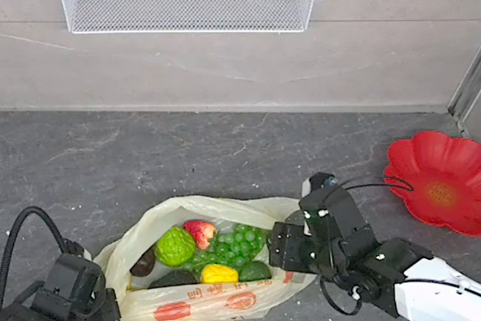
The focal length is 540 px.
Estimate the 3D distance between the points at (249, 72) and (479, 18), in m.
0.47
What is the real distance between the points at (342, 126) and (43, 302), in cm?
80.2
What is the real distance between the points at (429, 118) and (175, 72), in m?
0.60
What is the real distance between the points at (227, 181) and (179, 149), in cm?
13.2
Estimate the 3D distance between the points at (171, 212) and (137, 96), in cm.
41.4
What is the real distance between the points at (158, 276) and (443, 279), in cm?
51.3
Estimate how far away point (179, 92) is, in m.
1.23
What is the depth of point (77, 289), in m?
0.69
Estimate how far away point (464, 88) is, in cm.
121.9
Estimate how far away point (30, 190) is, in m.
1.10
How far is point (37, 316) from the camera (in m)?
0.64
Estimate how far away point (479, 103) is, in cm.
122.8
